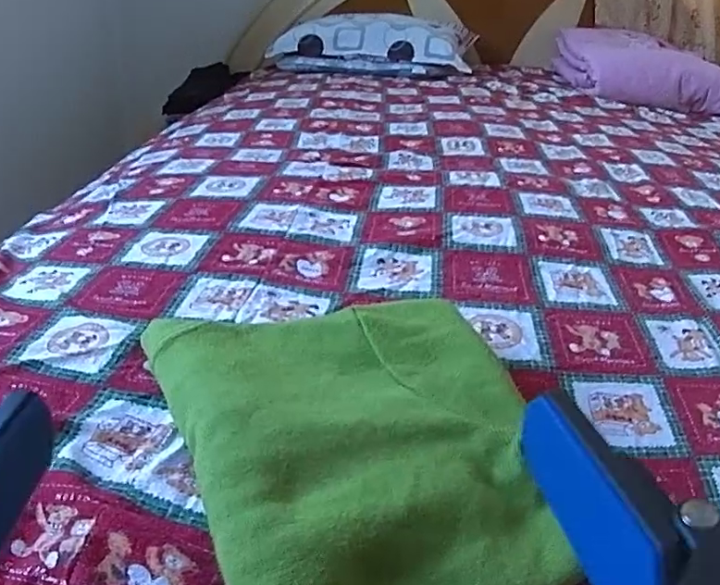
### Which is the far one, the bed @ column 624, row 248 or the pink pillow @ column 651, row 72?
The pink pillow is further.

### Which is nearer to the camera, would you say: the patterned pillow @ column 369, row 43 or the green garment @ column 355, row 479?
The green garment is closest.

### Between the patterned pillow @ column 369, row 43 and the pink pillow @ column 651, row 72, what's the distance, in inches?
Looks like 31.6 inches.

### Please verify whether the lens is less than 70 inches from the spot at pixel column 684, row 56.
Yes.

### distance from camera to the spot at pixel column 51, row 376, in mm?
That's 381 millimeters.

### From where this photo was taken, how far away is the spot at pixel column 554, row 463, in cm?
I'd say 9.8 centimeters.

